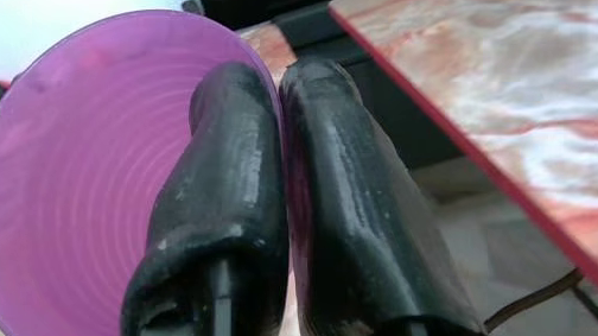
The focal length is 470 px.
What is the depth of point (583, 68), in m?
0.400
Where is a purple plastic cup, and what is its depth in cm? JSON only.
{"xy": [82, 145], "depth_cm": 11.7}
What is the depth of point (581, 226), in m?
0.259
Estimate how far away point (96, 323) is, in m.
0.100
